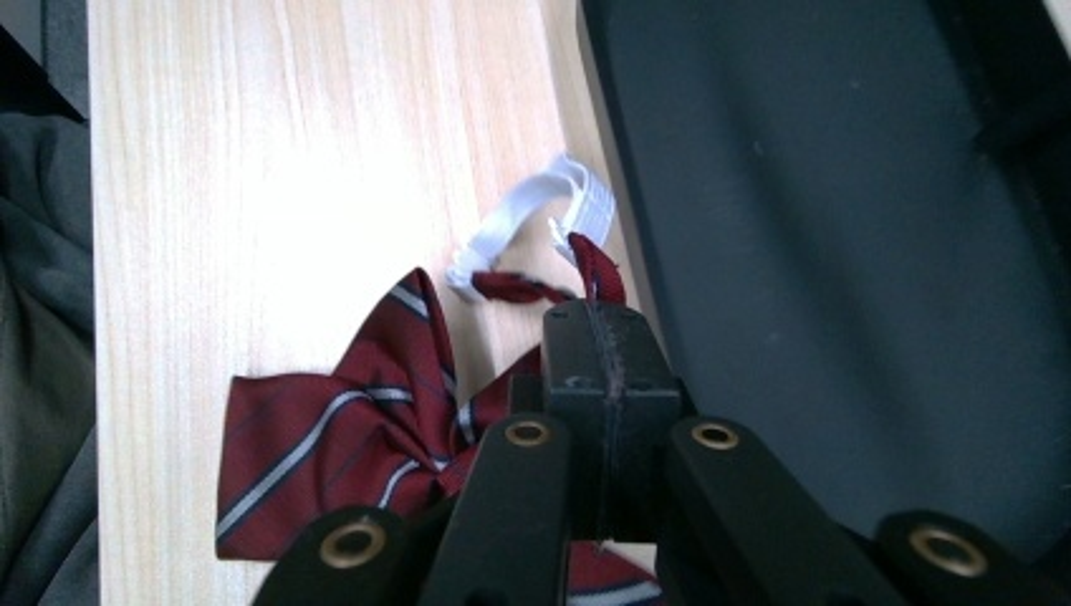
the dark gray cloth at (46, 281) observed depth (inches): 11.4
